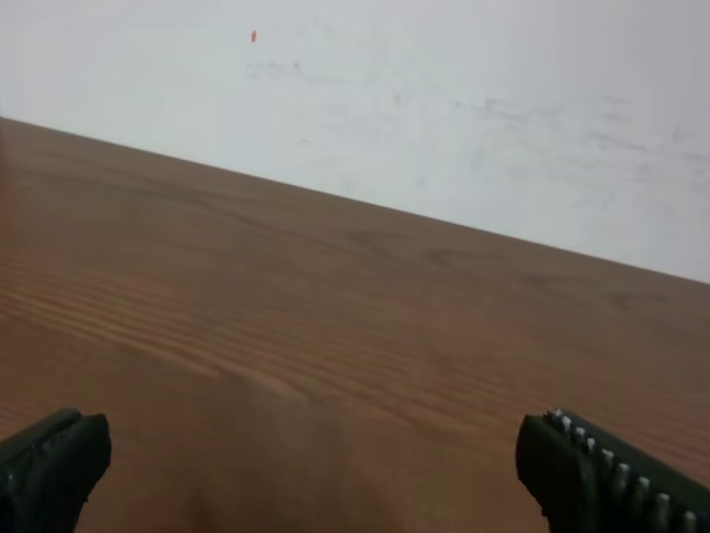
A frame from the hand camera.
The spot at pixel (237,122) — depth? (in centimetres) 58.9 centimetres
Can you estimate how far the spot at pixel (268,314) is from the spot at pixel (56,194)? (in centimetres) 28.3 centimetres
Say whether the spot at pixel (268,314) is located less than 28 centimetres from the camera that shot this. no
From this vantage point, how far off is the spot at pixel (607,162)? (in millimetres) 568 millimetres
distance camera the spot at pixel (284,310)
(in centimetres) 40.0 centimetres
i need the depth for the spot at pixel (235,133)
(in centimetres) 59.6 centimetres
